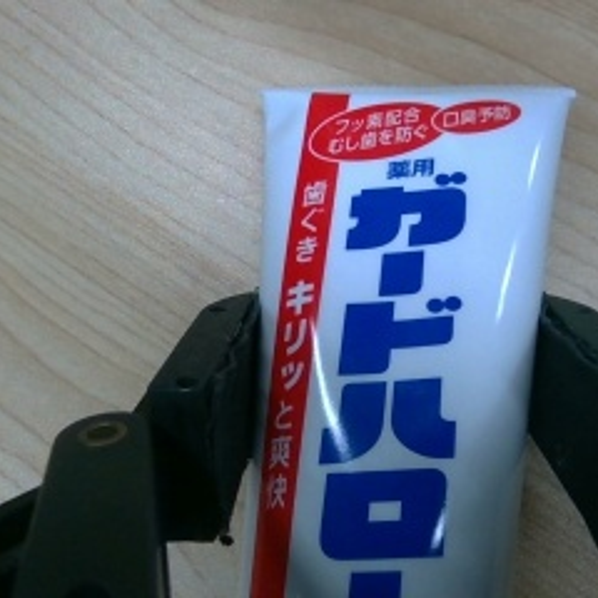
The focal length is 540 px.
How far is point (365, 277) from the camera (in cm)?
9.0
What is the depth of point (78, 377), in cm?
11.5
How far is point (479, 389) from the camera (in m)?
0.084
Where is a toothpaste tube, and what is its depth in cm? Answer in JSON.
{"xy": [409, 170], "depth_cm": 9.6}
